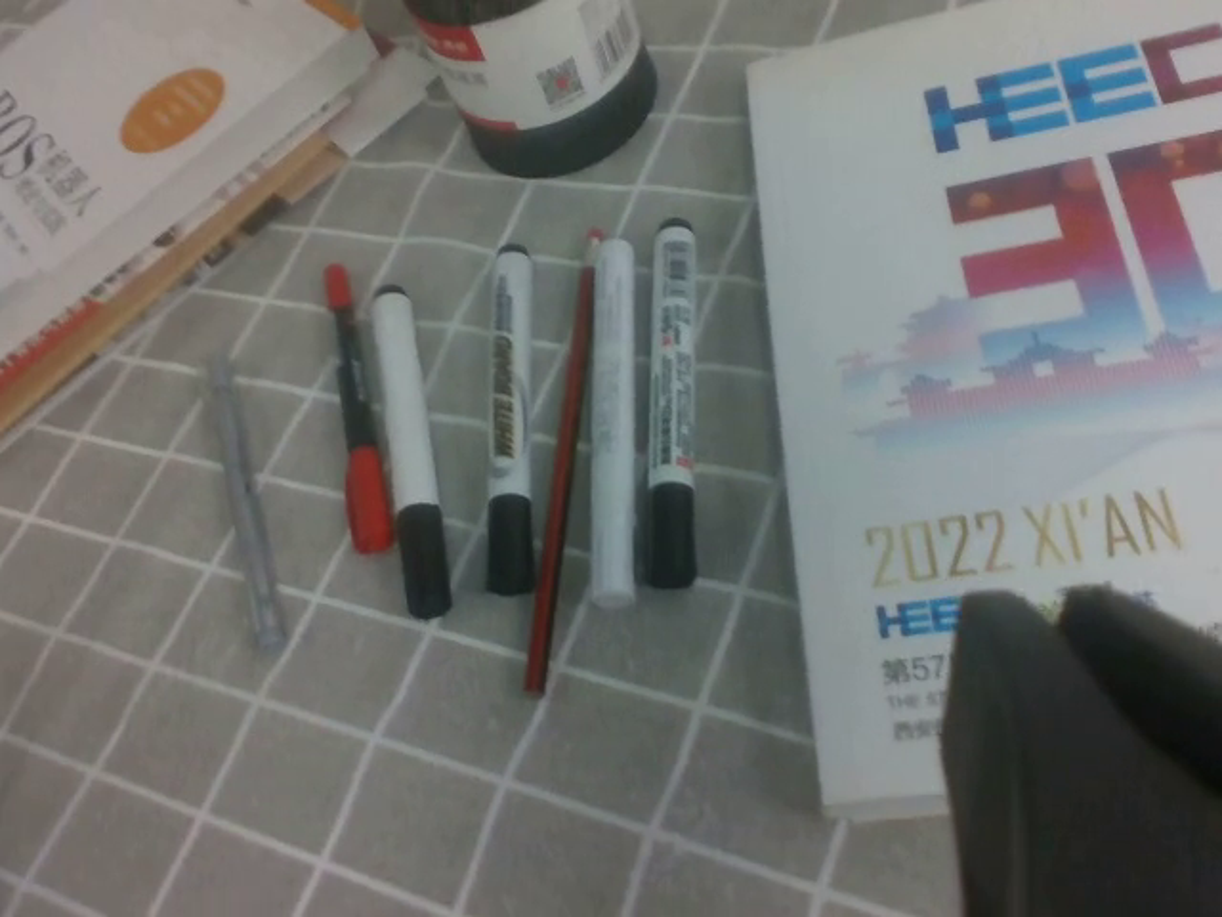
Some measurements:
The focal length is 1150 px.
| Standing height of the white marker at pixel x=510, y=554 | 1.7 cm. |
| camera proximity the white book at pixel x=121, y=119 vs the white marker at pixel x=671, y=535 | The white marker. |
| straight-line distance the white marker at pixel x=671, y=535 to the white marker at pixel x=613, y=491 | 2.5 cm. |
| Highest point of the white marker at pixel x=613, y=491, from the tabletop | 1.6 cm. |
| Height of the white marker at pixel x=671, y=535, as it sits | 1.5 cm. |
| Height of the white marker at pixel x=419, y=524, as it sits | 1.8 cm. |
